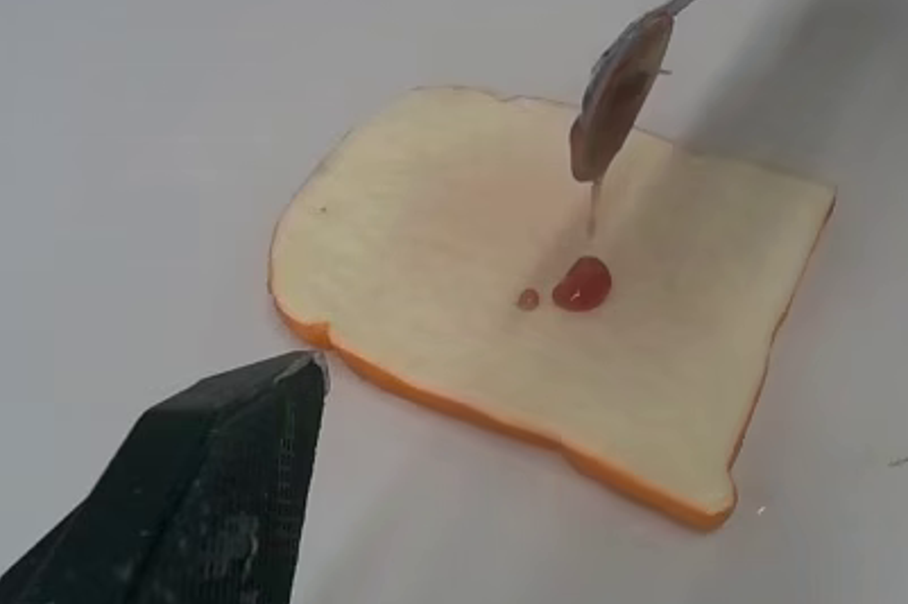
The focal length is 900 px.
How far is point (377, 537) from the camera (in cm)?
19.5
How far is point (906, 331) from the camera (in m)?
0.23
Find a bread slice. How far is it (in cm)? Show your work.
Position in the image: (449, 209)
Edge pixels: (293, 203), (767, 358)
Size in pixels = √((767 − 293)² + (358 − 203)²) = 499 px
Actual size ≈ 13.2 cm
Depth = focal length × actual size / size in pixels = 900 × 13.2 / 499 = 23.8 cm
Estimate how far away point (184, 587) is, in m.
0.07
